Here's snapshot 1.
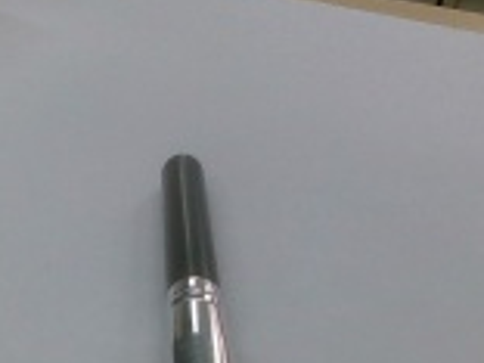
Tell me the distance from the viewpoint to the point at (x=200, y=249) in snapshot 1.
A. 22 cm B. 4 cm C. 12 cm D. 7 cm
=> A
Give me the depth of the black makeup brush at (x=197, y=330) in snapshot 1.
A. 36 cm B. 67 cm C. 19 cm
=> C
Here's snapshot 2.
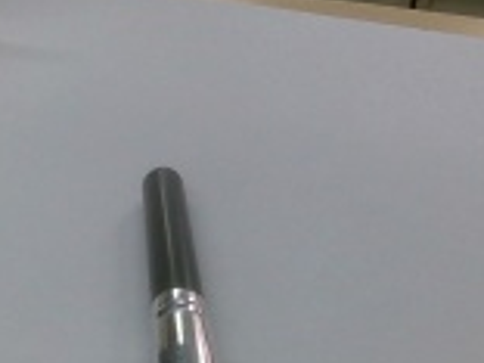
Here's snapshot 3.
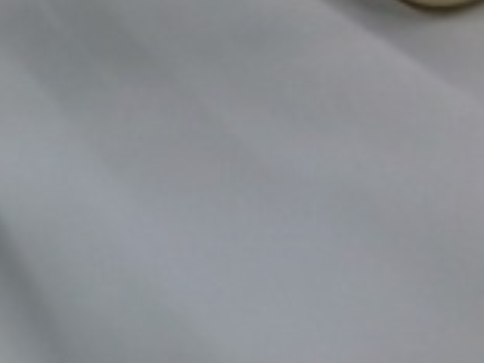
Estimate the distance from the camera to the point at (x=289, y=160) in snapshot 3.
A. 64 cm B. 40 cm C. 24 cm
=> C
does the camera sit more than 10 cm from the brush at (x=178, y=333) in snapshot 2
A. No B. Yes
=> B
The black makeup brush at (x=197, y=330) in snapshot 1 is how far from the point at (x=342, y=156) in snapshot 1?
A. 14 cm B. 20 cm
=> A
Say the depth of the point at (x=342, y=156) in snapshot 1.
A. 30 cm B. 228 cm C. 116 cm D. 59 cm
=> A
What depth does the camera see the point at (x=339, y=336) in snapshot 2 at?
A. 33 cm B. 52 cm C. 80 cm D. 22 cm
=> D
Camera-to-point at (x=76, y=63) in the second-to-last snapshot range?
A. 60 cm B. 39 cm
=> B
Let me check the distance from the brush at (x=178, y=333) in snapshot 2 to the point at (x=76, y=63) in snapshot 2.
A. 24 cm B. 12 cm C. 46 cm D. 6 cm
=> A
